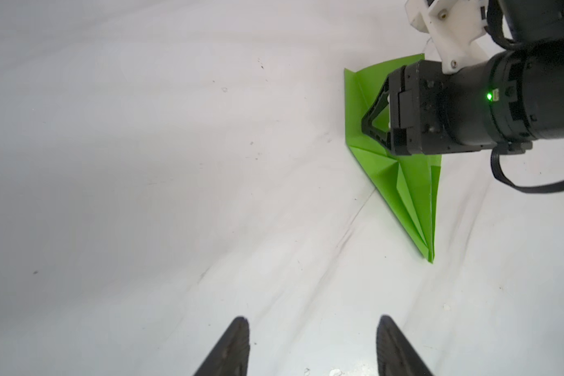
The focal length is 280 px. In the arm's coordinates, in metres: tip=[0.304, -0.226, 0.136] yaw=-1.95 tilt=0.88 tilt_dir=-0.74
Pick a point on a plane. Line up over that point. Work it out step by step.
Plane: pixel (404, 184)
Spot straight below the gripper: (242, 307)
Gap right in the picture ≈ 0.158 m
Gap up in the picture ≈ 0.105 m
Picture right, in the arm's axes = (cos(yaw), sin(yaw)) = (cos(-1.95), sin(-1.95)) = (-0.370, -0.929)
Picture up, in the arm's axes = (-sin(yaw), cos(yaw)) = (0.929, -0.370)
Move = gap right × picture right + gap up × picture up = 0.158 × (-0.370, -0.929) + 0.105 × (0.929, -0.370) = (0.039, -0.186) m
Target = tip + move = (0.304, -0.226) + (0.039, -0.186) = (0.343, -0.412) m
Distance to move = √(0.039² + (-0.186)²) = 0.190 m
Lined up before moving (within 0.02 m)? 0.190 ≥ 0.02, so no
